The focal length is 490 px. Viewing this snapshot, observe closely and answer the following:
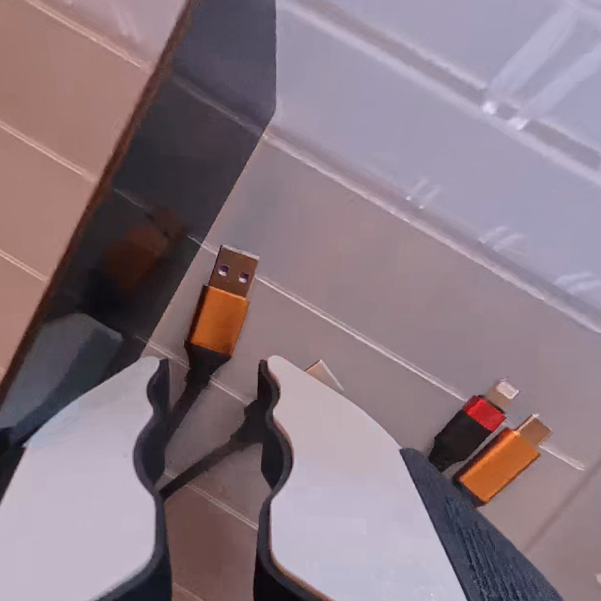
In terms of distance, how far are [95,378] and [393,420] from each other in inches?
3.48

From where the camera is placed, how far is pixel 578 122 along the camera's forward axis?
96mm

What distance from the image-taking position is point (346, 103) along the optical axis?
0.127 meters

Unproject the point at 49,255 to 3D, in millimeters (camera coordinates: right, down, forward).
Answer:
(-80, -13, 151)

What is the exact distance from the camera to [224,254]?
14.5 cm

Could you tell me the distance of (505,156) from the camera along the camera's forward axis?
11.4 centimetres

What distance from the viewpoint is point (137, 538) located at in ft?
0.218

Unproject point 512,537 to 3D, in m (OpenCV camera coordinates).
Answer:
(0.063, 0.074, 0.152)

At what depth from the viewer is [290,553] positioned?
68mm

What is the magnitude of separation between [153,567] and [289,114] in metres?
0.121

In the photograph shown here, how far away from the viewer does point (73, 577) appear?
5.8 cm

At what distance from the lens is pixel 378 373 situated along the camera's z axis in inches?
5.98

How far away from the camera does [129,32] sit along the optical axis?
15.2 cm

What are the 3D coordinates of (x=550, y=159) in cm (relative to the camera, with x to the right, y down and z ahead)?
(4.4, -2.4, 10.8)
